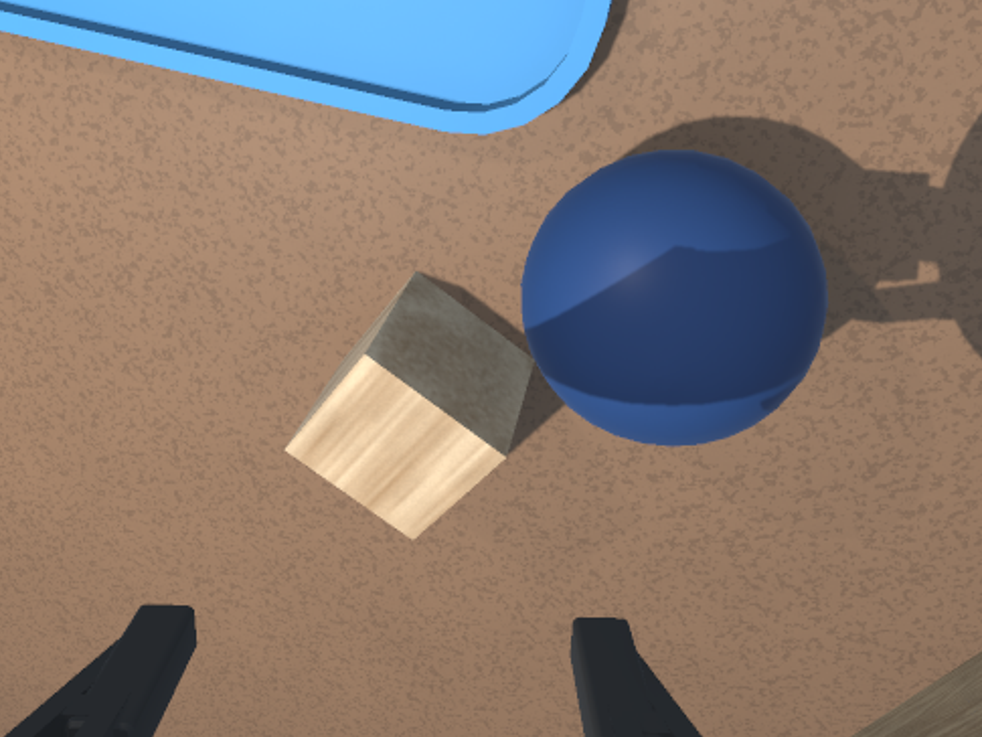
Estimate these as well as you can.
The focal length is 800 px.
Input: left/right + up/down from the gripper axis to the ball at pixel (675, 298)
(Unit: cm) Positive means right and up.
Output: [5.1, 3.5]
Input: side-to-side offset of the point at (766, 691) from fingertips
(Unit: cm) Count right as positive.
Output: 12.0
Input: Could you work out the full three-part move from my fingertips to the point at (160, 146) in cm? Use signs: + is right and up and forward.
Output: [-7.9, 5.6, 14.2]
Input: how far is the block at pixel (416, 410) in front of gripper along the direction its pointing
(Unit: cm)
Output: 9.2
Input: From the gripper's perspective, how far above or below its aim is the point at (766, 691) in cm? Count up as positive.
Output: -13.8
